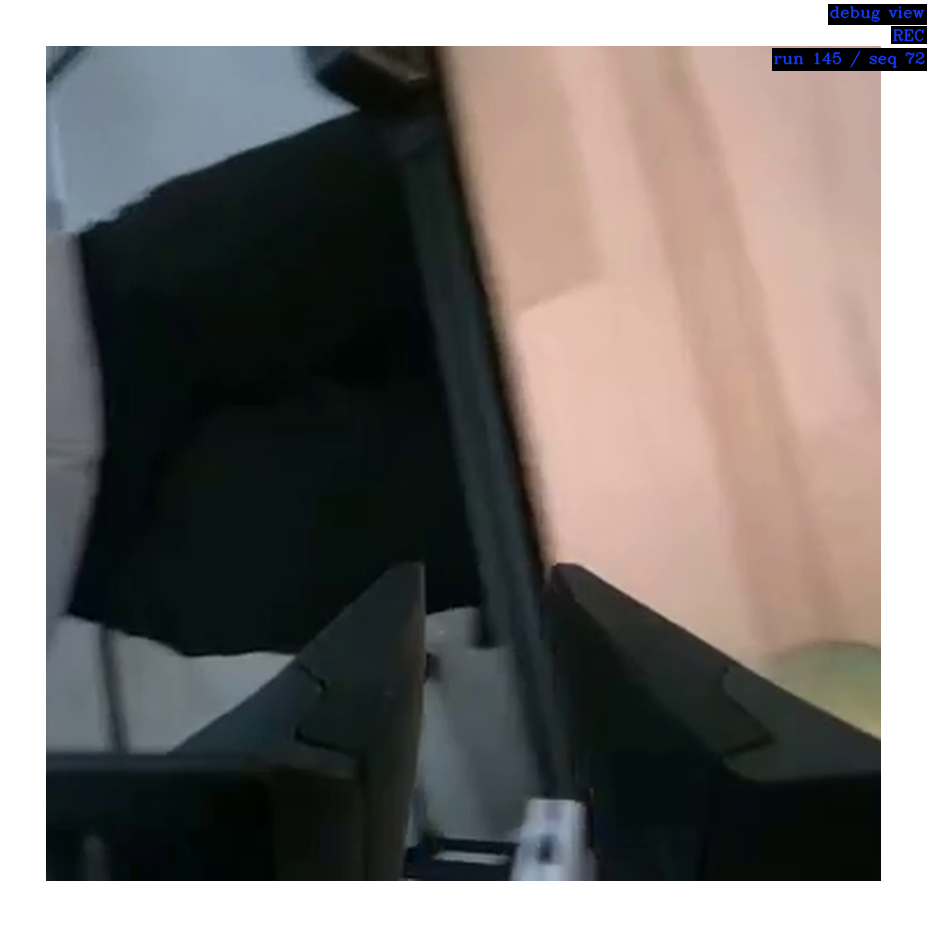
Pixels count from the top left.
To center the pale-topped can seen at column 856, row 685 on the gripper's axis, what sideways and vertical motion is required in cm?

11.9 cm right, 8.5 cm down.

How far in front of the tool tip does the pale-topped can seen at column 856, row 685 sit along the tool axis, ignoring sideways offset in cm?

Approximately 9.0 cm.

